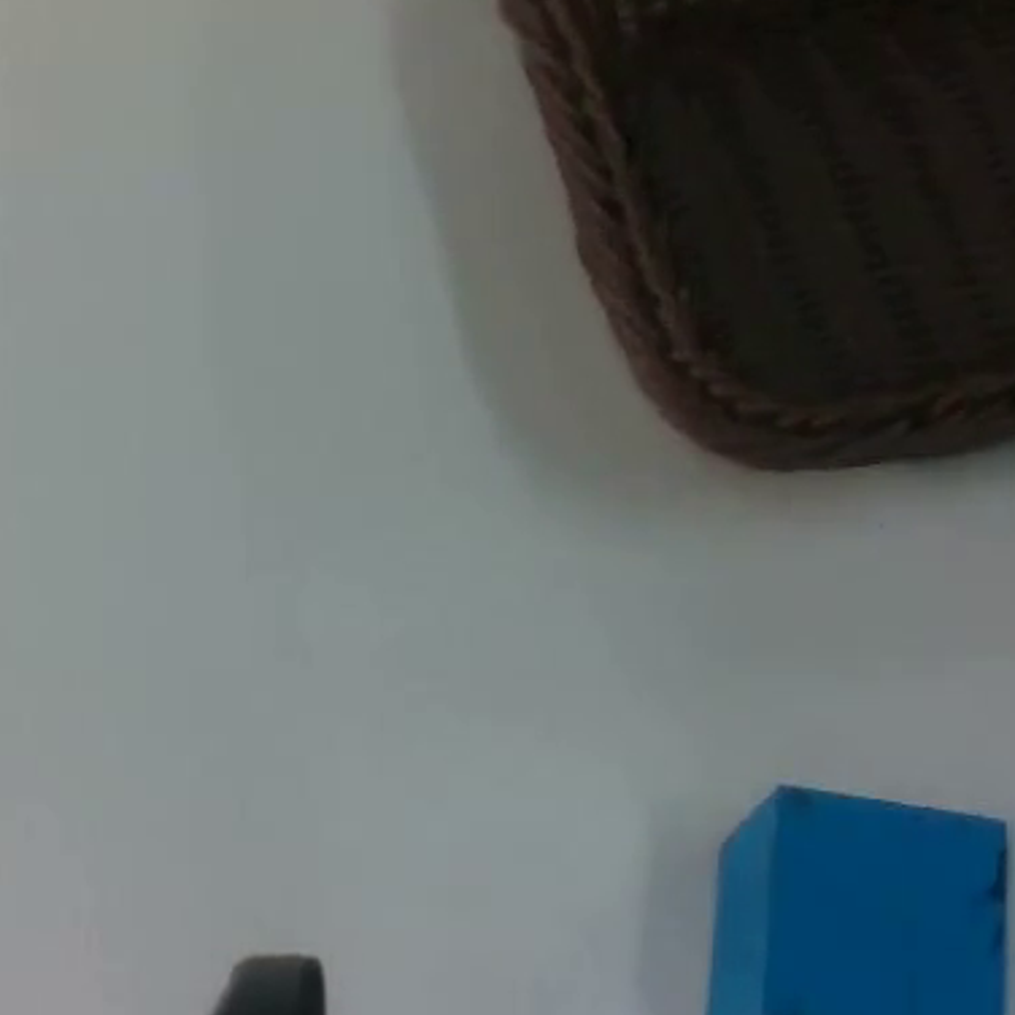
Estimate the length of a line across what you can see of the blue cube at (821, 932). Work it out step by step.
True span ~ 6.1 cm
Opposite edges: (717, 924), (1003, 946)
Span in the image = sqrt((1003 - 717)**2 + (946 - 924)**2) = 287 px
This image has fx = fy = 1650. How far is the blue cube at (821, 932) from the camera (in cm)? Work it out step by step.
Distance from the camera = focal length * true span / span in the image = 1650 * 6.1 / 287 = 35.1 cm
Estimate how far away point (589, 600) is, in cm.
41.7
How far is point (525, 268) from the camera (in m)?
0.456
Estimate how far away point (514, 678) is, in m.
0.407
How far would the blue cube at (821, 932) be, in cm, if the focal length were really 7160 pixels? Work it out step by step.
Distance from the camera = focal length * true span / span in the image = 7160 * 6.1 / 287 = 152.2 cm
